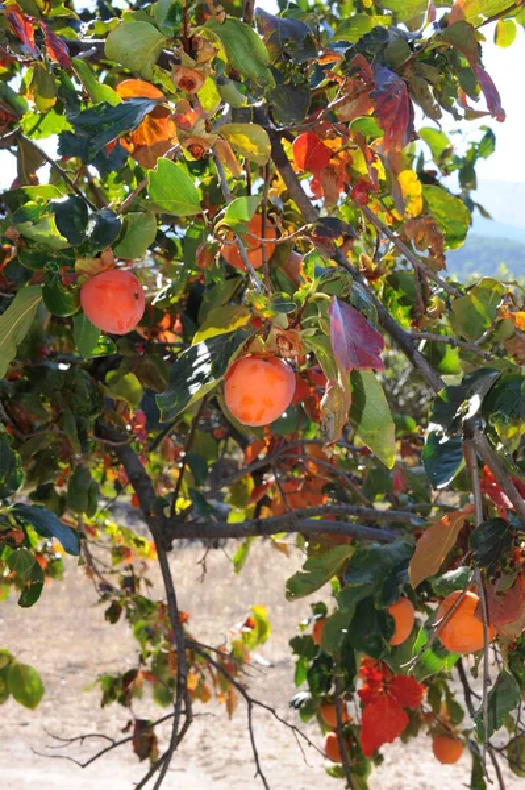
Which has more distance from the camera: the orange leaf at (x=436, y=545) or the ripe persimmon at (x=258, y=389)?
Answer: the orange leaf
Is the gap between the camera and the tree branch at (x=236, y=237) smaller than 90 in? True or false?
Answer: true
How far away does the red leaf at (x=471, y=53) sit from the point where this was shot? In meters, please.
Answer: roughly 1.470 m
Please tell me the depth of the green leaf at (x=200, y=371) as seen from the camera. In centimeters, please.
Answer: roughly 131.3 cm
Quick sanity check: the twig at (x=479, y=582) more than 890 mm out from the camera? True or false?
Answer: true
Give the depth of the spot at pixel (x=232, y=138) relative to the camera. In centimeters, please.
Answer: roughly 145.7 cm
